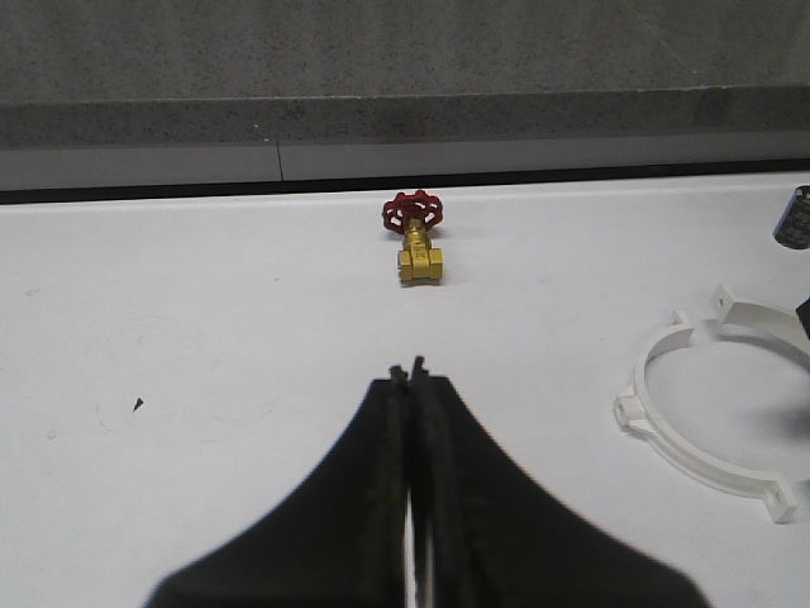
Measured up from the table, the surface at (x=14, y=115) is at 0.088m.
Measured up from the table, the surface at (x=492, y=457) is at 0.259m.
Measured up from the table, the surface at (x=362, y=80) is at 0.097m.
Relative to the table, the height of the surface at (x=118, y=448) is 0.000m.
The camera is 0.337m above the table.
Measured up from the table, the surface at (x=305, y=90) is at 0.098m.
